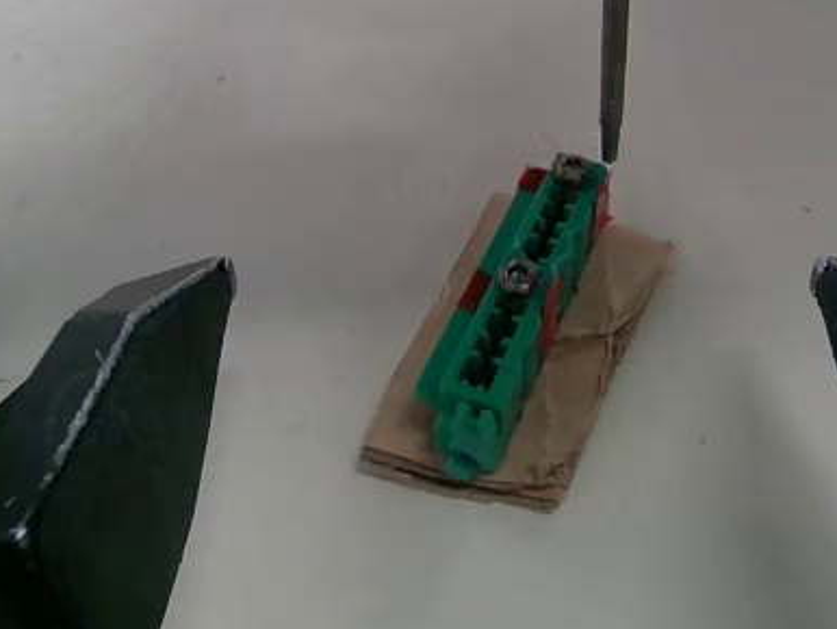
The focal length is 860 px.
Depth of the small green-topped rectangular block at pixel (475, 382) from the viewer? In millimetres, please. 108 millimetres.
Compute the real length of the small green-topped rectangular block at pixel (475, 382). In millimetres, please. 46 millimetres.
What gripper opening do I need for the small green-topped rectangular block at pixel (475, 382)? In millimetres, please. 13 millimetres.
